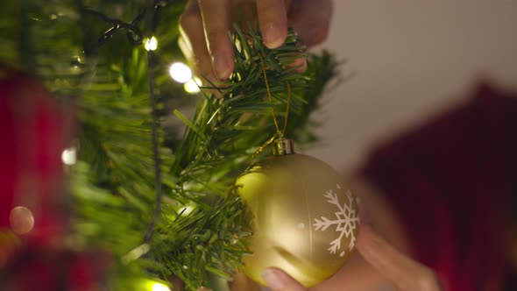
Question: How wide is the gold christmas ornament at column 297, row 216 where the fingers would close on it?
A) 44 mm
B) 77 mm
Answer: B)

